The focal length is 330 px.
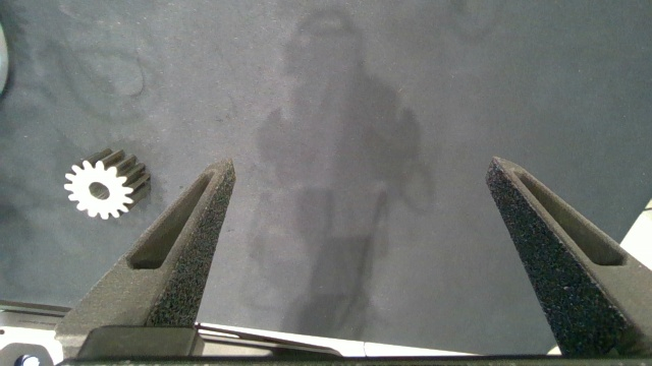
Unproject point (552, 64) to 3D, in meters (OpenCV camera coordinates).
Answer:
(0.172, -0.092, 0.254)

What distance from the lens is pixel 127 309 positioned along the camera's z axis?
0.07m

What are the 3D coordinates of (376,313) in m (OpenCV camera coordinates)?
(0.049, 0.140, 0.353)

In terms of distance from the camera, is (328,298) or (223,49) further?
(328,298)

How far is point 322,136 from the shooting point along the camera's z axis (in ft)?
0.90

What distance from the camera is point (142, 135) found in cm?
26.9

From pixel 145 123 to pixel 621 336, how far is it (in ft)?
0.98

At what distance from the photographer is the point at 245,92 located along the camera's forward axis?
257 mm

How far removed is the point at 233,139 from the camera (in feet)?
0.89

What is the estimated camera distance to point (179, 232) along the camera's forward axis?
0.09 m

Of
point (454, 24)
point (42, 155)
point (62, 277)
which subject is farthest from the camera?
point (62, 277)

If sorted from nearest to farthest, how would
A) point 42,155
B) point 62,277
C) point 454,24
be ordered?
point 454,24 → point 42,155 → point 62,277

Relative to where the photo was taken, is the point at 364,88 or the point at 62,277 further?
the point at 62,277

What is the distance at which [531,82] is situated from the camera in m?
0.26

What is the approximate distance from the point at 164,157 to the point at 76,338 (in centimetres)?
23.9

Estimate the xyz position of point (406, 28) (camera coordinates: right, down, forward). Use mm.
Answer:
(56, -114, 241)

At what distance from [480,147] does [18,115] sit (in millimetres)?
374

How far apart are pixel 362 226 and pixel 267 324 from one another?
0.513 feet

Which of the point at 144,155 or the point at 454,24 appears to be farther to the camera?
the point at 144,155

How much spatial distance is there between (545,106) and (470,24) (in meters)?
0.09

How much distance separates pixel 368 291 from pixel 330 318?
5.3 cm

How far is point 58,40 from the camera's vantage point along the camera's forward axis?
23.8 cm

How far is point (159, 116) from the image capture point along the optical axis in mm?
262
